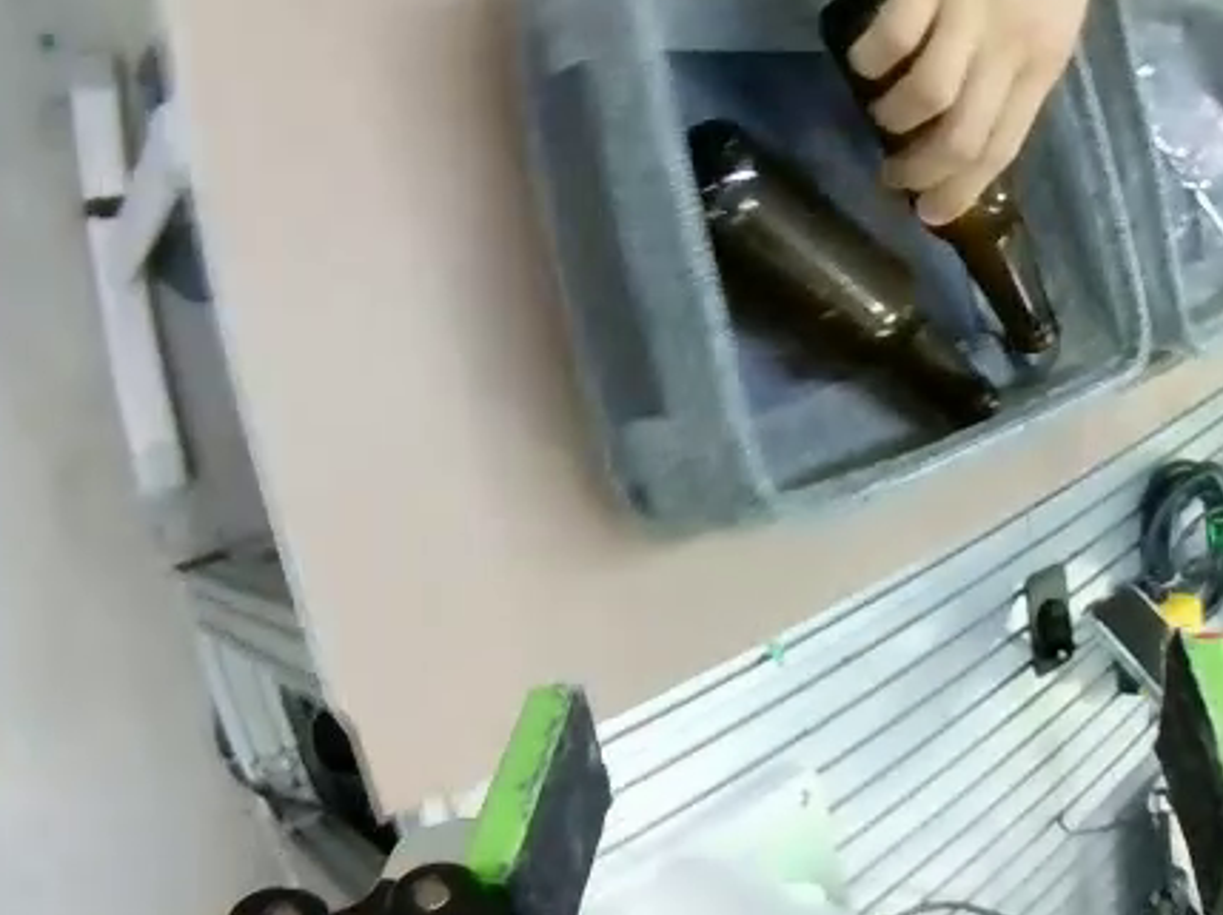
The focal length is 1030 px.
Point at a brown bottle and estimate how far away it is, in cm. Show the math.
Location: (791, 249)
Opposite edges: (799, 325), (872, 238)
Size in the image = sqrt((872 - 799)**2 + (325 - 238)**2) = 114 px
Actual size ~ 4.7 cm
Distance = focal length * actual size / size in the image = 1030 * 4.7 / 114 = 42.5 cm
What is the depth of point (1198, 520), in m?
0.945
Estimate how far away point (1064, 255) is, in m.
0.526
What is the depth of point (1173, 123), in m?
0.622
